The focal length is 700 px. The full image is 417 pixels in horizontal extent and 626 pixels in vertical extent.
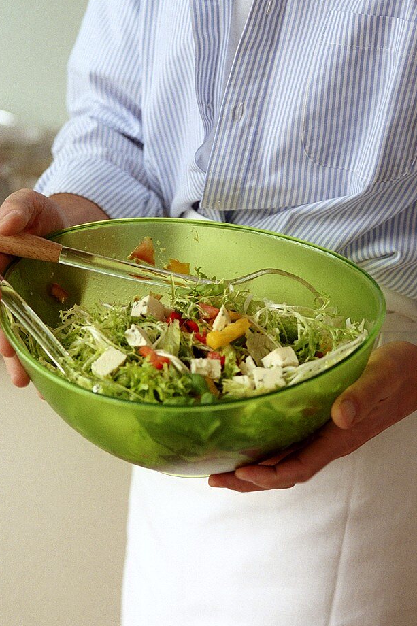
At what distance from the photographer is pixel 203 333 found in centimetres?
70

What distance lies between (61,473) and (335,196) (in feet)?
2.89

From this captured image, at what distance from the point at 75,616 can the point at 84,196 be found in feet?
3.21

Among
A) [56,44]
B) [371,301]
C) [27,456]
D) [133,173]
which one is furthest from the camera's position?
[56,44]

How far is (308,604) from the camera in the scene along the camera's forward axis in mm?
849

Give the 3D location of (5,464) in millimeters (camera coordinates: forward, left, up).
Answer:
(1426, 409, -304)

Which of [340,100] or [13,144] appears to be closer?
[340,100]

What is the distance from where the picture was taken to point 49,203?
816 mm

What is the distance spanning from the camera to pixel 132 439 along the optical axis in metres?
0.59

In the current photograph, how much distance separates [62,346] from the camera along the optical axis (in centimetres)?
72

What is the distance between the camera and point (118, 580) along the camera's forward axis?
1501mm

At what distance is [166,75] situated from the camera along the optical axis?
94cm

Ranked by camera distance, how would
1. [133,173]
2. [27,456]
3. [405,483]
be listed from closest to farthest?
[405,483] → [133,173] → [27,456]

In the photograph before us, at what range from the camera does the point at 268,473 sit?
661 millimetres

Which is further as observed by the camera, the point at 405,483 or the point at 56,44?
the point at 56,44

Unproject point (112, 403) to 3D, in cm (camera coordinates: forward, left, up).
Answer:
(55, 8, -7)

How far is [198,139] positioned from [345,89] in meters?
0.20

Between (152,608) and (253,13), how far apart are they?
0.78 meters

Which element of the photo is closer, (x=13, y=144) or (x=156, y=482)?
(x=156, y=482)

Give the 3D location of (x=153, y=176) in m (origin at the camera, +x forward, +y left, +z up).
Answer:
(1.06, 0.08, 0.21)

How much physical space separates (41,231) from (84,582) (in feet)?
3.14

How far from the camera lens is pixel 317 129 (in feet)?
2.69

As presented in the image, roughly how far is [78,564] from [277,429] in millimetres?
1034
